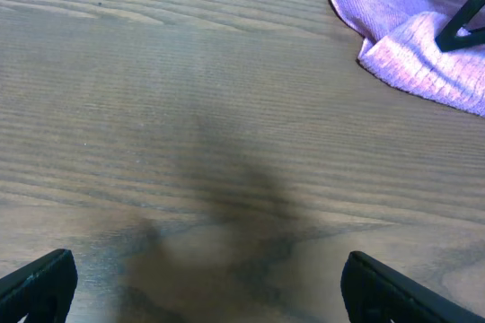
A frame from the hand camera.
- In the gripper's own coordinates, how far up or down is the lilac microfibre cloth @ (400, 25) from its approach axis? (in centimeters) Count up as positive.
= +6.8
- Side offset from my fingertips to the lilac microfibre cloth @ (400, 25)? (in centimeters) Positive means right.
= +17.2
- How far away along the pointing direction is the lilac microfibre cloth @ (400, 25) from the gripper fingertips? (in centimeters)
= 21.2
